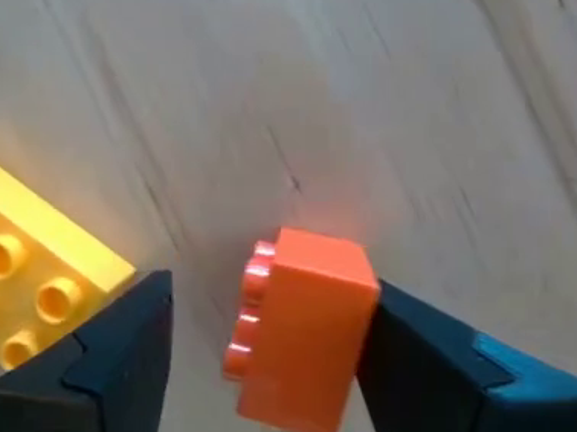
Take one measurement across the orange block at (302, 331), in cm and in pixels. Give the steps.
Actual span ≈ 2.4 cm
Opposite edges: (239, 313), (362, 349)
Span in the image = √((362 − 239)² + (349 − 313)²) = 128 px
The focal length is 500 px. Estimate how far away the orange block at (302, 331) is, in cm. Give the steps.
Distance from the camera = focal length × actual span / span in the image = 500 × 2.4 / 128 = 9.4 cm
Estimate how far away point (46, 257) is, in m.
0.11
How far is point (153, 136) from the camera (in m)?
0.12
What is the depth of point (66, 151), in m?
0.12
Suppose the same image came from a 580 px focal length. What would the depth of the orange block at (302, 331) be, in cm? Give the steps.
Distance from the camera = focal length × actual span / span in the image = 580 × 2.4 / 128 = 10.9 cm
